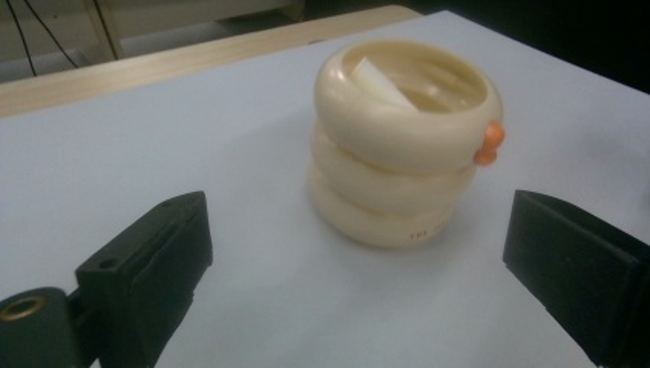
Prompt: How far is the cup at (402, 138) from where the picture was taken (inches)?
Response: That's 6 inches.

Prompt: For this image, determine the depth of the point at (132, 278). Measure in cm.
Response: Its depth is about 6 centimetres.

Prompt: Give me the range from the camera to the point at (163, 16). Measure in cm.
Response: Looks like 132 centimetres.

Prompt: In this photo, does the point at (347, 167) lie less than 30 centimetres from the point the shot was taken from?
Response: yes

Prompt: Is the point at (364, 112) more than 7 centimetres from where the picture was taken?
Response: yes

